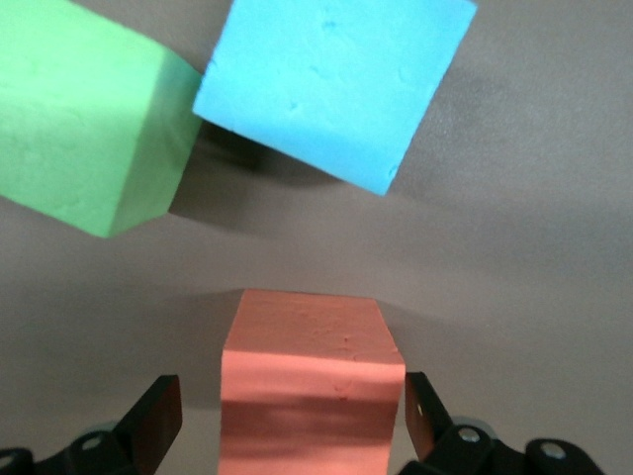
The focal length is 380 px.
(1) Would a gripper moving from the pink block at <313, 365> to the green block at <100, 126> need to go leftward in the frame?
Solution: yes
(2) To grab the pink block at <313, 365> from the side while staying clear of the green block at <100, 126>, approach from its right or left side, camera's view?
Solution: right
